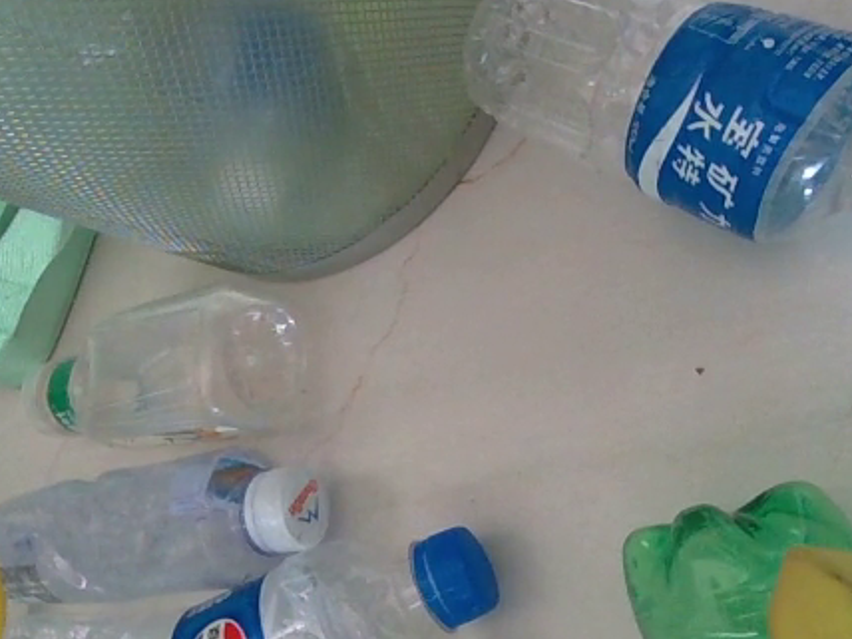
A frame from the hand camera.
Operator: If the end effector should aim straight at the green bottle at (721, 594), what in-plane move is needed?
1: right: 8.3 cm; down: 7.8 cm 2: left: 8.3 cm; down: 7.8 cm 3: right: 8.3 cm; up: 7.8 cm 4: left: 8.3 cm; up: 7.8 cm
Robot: 1
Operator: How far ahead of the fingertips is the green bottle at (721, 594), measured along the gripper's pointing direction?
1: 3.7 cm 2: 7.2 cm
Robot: 2
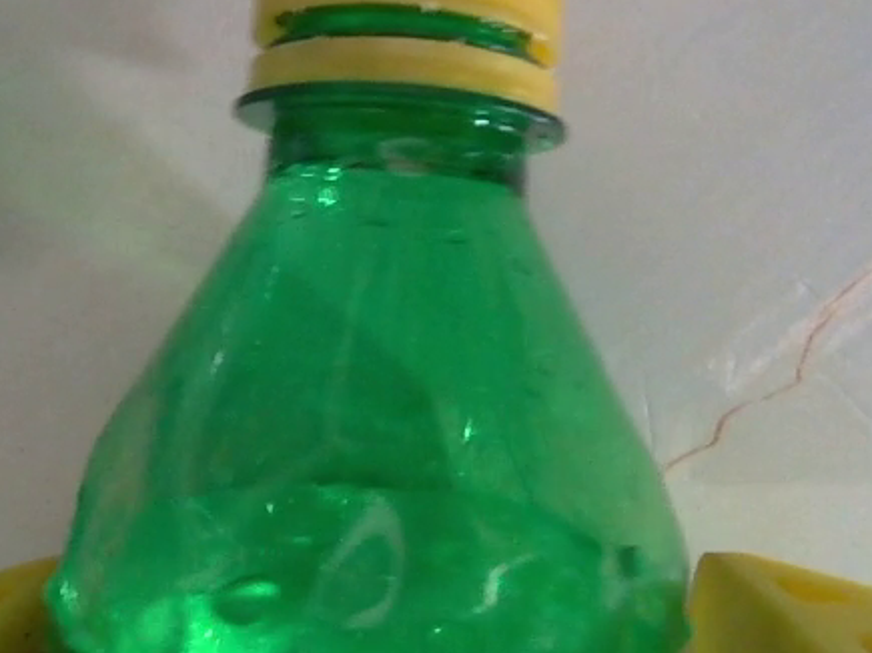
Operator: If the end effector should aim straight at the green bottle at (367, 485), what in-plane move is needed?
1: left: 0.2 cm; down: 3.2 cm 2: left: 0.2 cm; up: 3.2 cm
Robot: 2
